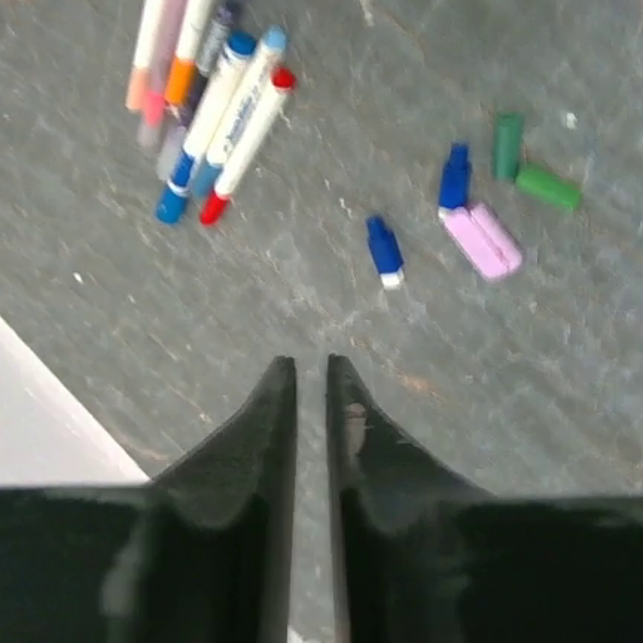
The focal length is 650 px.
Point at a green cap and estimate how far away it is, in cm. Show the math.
Pixel: (539, 182)
Opposite edges: (520, 173), (578, 202)
Size in pixels = √((578 - 520)² + (202 - 173)²) = 65 px
Real size ≈ 3.1 cm
Depth = focal length · real size / size in pixels = 650 · 3.1 / 65 = 31.0 cm
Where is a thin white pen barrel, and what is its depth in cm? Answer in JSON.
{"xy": [271, 100], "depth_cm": 34.3}
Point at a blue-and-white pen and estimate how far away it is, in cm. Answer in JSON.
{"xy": [241, 46], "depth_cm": 33.4}
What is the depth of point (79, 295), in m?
0.54
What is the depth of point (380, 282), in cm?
39.1
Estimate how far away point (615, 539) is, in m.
0.03
